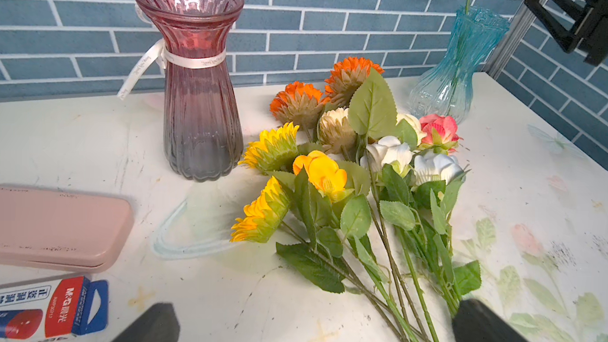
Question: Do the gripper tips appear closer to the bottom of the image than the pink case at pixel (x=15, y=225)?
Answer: Yes.

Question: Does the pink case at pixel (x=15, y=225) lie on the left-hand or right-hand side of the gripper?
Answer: Left.

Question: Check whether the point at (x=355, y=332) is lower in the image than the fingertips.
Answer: Yes.

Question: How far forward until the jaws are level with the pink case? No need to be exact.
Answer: About 16cm.

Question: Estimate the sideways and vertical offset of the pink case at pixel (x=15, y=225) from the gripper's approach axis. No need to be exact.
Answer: Left by 30cm, then down by 12cm.

